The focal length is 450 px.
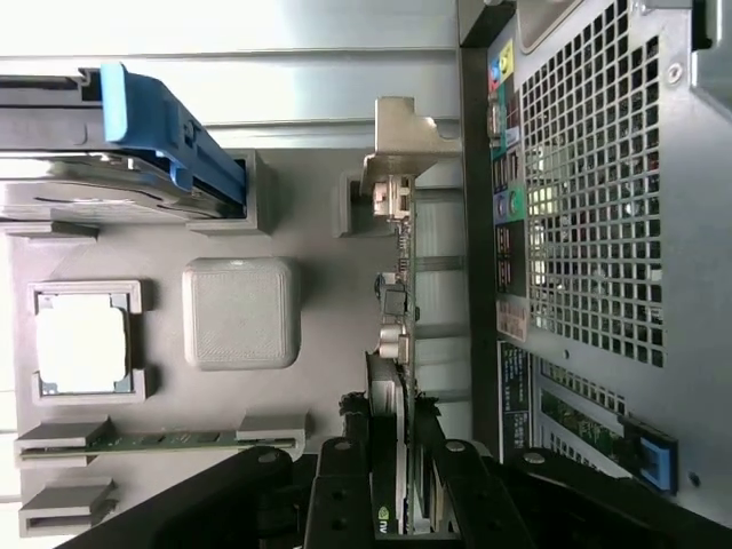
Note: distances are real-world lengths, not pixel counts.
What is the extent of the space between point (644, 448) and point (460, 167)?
176 mm

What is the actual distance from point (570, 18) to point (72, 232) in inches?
9.67

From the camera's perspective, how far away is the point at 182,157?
11.9cm

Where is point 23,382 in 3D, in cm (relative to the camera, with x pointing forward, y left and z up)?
(24.6, 18.8, -5.7)

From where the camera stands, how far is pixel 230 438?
9.41 inches

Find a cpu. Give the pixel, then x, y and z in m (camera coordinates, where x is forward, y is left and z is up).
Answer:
(81,340), at (0.232, 0.147, -0.031)

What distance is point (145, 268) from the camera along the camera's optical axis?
0.247m

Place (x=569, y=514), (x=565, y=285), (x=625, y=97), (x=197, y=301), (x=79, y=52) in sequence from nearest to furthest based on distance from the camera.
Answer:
(x=569, y=514) → (x=197, y=301) → (x=625, y=97) → (x=565, y=285) → (x=79, y=52)

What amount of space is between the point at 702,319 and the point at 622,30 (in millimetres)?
90

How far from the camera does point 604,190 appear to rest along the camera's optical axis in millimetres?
151

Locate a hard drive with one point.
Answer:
(103, 193)

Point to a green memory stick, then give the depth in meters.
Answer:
[160,439], 0.240 meters

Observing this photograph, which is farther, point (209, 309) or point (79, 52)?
point (79, 52)

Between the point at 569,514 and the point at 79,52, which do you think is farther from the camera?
the point at 79,52

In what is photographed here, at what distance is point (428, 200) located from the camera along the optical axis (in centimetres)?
26.2

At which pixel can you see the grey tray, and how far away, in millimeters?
(310,230), 253 millimeters

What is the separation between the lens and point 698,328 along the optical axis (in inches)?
4.45

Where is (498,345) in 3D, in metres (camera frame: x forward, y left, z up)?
(0.252, -0.075, -0.037)

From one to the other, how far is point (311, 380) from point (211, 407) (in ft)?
0.191

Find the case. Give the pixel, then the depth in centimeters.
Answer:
[596, 172], 15.4 centimeters

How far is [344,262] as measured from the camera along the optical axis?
255 mm

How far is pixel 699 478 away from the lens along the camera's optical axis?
0.376 feet

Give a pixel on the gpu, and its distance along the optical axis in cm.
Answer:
(394, 343), 15.3 cm
